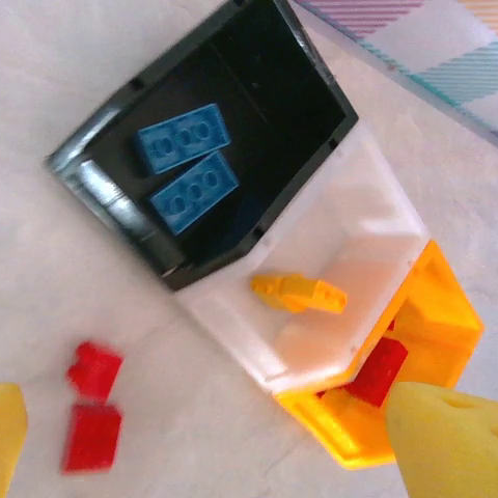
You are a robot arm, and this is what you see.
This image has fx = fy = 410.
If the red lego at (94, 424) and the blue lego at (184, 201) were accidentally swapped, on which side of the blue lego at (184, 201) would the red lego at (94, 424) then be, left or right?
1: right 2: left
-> 1
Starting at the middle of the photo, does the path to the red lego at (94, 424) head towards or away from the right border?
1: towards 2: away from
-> 2
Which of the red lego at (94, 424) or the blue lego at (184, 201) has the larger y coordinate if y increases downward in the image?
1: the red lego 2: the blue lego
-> 1
